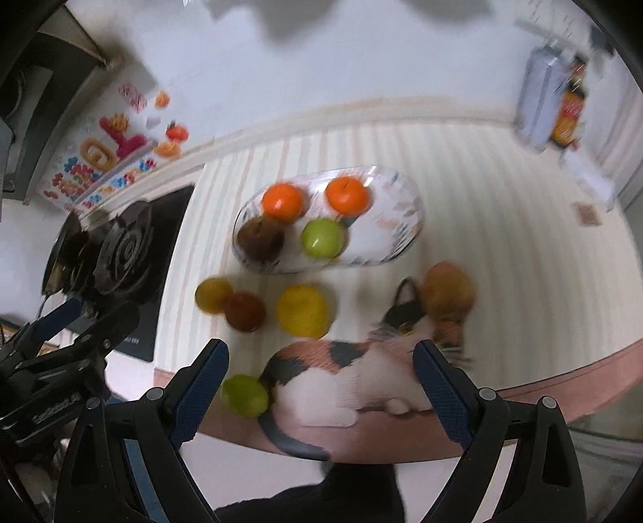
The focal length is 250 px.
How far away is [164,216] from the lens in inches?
19.66

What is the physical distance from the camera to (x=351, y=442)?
24.9 cm

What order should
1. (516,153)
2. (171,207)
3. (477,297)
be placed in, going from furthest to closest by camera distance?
(171,207) > (516,153) > (477,297)

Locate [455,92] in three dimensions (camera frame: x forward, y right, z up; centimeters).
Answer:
(32.8, 26.3, 34.9)

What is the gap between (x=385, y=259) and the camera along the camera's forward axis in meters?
0.294

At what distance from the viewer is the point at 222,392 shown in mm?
269

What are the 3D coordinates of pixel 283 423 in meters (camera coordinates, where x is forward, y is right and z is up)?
(0.278, -0.047, -0.195)

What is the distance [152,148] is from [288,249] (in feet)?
1.585

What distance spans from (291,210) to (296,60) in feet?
0.915

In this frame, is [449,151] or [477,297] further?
[449,151]

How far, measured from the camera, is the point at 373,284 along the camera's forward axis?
0.317 meters

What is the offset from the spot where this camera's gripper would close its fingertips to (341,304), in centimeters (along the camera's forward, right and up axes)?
(18.9, 2.7, -0.3)

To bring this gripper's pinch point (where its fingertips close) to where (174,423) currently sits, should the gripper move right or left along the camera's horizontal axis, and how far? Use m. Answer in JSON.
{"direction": "left", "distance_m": 0.047}

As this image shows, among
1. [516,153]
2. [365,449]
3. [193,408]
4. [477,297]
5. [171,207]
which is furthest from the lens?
[171,207]

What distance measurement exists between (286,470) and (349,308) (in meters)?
1.078

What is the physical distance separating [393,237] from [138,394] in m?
0.544

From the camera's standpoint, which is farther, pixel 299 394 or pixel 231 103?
pixel 231 103

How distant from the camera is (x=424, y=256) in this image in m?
0.310

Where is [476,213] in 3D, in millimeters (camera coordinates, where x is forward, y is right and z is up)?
(310, 234, 91)

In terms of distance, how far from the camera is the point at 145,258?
1.493 ft

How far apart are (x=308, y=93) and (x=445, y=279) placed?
0.403 meters

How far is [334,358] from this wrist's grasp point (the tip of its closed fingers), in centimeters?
18.0

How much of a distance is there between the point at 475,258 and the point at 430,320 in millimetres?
109

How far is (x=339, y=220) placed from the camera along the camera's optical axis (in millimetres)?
355

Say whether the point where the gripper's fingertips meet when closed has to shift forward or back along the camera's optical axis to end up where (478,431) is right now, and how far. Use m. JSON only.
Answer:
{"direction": "back", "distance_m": 0.080}

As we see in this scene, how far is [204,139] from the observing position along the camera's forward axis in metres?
0.472
